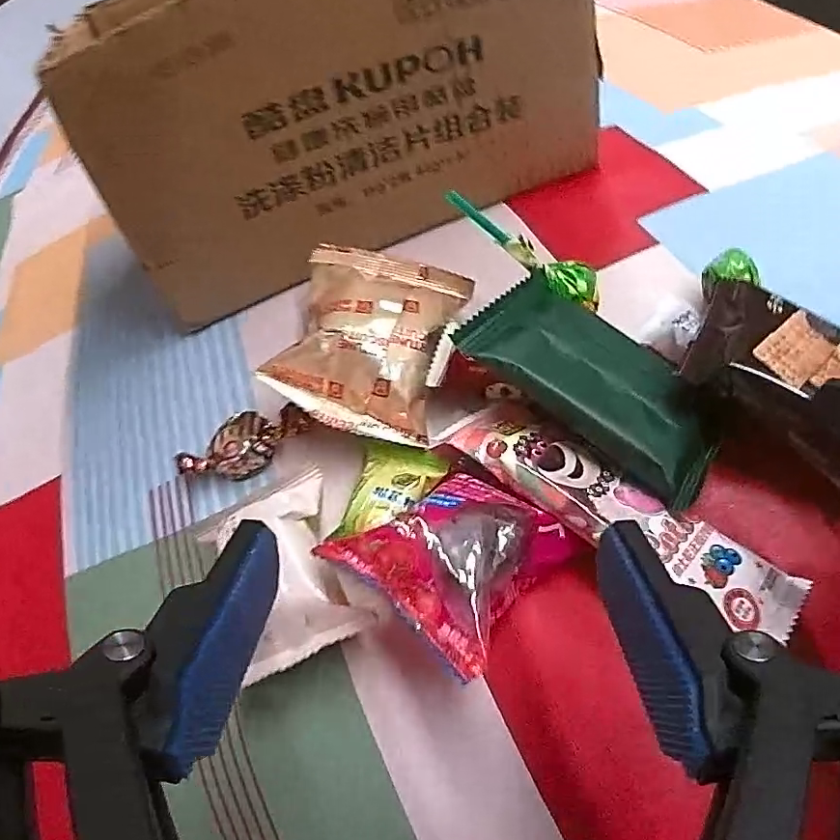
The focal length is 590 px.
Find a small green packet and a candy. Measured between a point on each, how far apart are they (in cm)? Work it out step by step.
Small green packet: pixel (578, 368), depth ≈ 18.8 cm
Candy: pixel (525, 451), depth ≈ 18.2 cm
Offset across the image ≈ 3.2 cm
Depth offset = 18.8 - 18.2 = 0.6 cm
Total distance = sqrt(offset across the image^2 + depth offset^2) = sqrt(3.2^2 + 0.6^2) = 3.3 cm
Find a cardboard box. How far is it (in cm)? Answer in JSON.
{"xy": [294, 89], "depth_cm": 20.8}
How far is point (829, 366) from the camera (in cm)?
16.5
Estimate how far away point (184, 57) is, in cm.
18.1
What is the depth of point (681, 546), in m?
0.157
